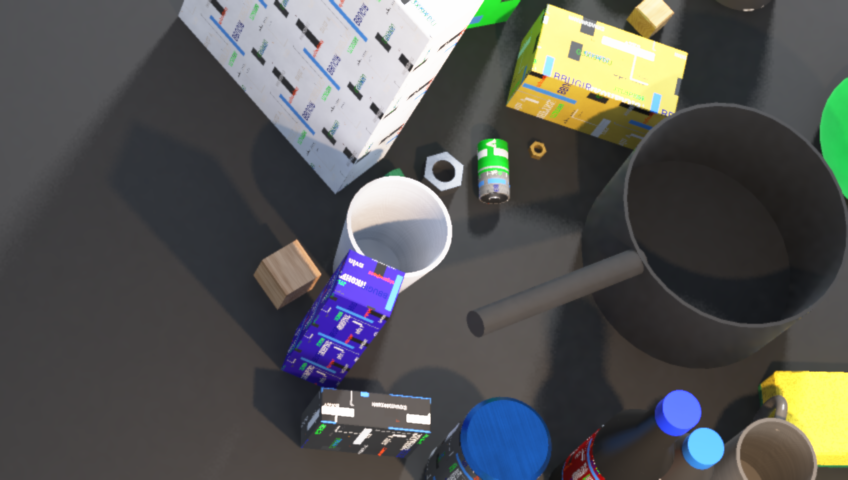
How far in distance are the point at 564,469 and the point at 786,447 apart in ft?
0.613

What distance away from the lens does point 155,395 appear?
6.416ft

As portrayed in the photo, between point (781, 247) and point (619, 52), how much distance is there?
0.750ft

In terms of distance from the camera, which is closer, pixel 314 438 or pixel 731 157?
pixel 314 438

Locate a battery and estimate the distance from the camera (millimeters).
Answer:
(493, 171), 2081 millimeters

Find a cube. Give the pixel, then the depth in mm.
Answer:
(650, 17), 2179 mm

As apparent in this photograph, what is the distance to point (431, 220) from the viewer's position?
1.988 meters

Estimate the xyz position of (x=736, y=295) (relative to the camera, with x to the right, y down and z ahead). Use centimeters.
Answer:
(27.0, 4.8, 212.5)

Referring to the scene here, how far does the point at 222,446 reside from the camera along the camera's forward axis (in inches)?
76.97

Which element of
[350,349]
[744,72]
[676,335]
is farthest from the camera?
[744,72]

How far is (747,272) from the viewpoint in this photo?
2.136 metres

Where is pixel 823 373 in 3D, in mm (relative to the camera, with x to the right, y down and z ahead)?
(338, 113, 2080)

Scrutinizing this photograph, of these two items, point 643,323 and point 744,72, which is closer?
point 643,323

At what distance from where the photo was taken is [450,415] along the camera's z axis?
201.7 cm

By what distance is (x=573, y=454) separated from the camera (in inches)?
77.47

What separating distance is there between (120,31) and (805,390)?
651mm

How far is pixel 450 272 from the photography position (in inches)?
81.28

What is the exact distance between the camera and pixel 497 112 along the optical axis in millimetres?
2133

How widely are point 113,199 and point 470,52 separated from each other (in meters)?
0.351
